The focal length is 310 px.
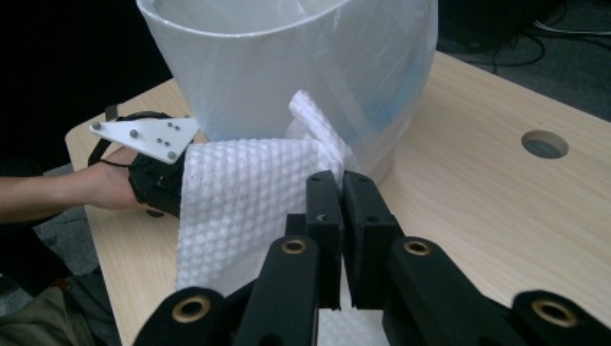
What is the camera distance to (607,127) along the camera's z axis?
38.7 cm

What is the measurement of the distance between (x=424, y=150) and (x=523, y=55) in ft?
5.24

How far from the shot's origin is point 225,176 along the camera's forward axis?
0.392ft

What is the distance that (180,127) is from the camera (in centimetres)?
29.5

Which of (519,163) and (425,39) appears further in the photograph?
(519,163)

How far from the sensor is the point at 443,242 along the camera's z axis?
327 millimetres

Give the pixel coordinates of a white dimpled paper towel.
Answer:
[245,209]

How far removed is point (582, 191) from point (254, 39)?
0.38 metres

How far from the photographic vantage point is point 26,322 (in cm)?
41.4

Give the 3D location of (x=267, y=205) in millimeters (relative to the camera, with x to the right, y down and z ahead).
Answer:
(-16, 13, 130)

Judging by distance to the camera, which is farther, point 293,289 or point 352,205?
point 352,205

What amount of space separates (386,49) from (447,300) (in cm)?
17.8

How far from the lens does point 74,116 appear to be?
1149mm

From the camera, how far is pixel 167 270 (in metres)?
0.36

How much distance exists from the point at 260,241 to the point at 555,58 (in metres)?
1.96

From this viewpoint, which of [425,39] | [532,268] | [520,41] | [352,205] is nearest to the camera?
[352,205]

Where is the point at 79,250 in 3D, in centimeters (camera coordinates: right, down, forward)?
(-87.3, 30.0, 120.6)

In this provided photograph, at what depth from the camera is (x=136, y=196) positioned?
319 mm
